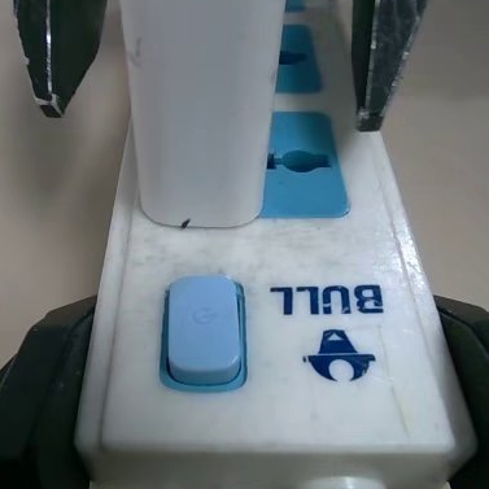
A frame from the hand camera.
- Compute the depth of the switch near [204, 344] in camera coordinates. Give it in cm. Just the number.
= 7.5
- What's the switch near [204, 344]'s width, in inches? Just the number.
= 0.4
